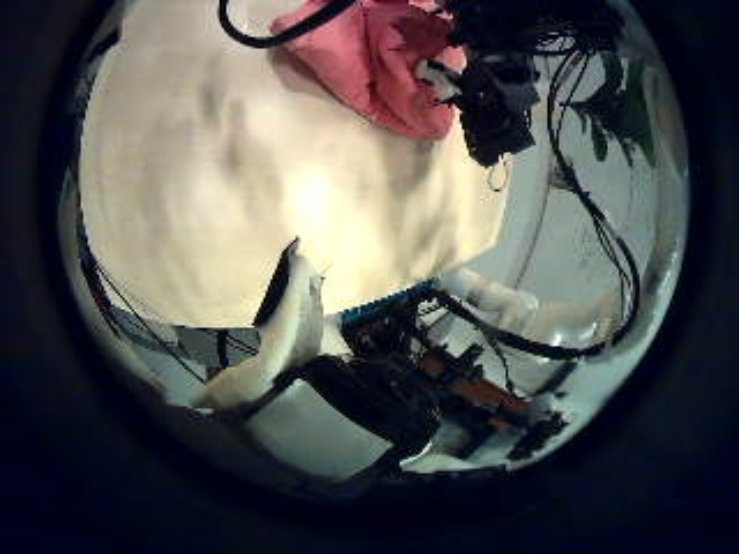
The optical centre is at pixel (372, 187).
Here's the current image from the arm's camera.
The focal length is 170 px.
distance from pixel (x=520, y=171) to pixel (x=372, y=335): 48 inches
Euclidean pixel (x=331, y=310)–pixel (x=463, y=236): 16 inches
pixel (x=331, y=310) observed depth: 10 inches
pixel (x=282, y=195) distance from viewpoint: 8 inches
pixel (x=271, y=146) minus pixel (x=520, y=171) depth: -30 inches
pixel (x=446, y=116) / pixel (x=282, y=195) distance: 10 inches
